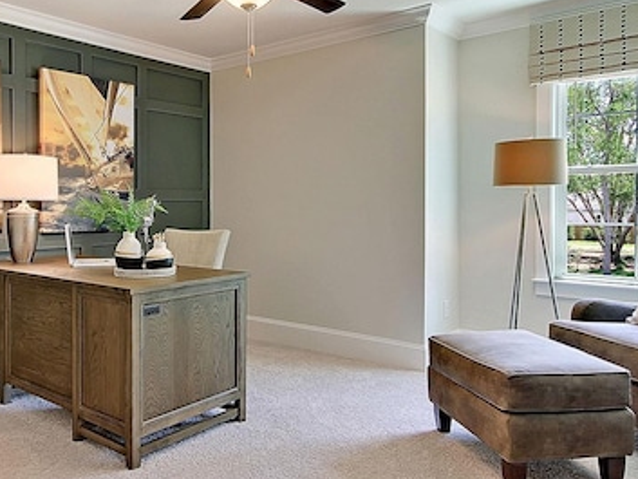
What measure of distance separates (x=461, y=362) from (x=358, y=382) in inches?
47.2

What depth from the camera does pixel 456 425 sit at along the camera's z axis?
10.1 ft

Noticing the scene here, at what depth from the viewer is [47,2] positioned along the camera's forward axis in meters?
3.43

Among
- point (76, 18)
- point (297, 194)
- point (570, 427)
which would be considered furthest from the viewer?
point (297, 194)

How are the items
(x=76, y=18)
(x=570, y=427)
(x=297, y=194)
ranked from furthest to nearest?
(x=297, y=194), (x=76, y=18), (x=570, y=427)

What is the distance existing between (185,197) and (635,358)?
344 cm

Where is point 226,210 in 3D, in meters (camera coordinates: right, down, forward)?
(-0.82, -0.26, 5.03)

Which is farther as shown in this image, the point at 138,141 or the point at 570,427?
the point at 138,141

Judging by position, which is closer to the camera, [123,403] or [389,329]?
[123,403]

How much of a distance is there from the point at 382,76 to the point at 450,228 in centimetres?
120

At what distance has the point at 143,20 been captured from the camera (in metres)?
3.86

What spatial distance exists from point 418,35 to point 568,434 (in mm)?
2673

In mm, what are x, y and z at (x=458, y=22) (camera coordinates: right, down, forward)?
(975, -1558, 4236)

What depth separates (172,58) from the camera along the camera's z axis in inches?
184

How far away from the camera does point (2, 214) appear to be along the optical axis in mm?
3506

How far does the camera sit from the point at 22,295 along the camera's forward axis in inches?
116

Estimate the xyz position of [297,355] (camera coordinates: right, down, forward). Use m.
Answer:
(-0.18, 0.85, 4.35)

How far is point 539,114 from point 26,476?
371 centimetres

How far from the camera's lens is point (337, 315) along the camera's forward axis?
174 inches

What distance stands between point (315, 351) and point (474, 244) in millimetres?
1408

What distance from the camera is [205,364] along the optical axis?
2.78 m

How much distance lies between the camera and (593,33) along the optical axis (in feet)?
12.6

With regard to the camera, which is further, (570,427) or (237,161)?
(237,161)
